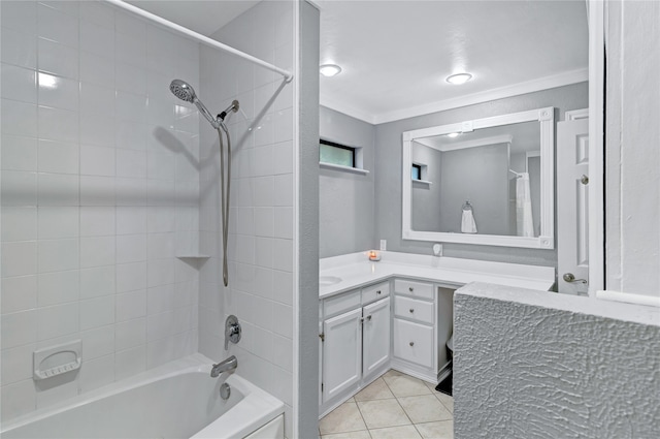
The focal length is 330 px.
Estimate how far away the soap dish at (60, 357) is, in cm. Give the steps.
Endpoints: (32, 367), (81, 354)
Actual size ≈ 24.1 cm
Size in the image = √((81 - 32)² + (367 - 354)²) = 51 px
Depth = focal length · actual size / size in the image = 330 · 24.1 / 51 = 155.9 cm
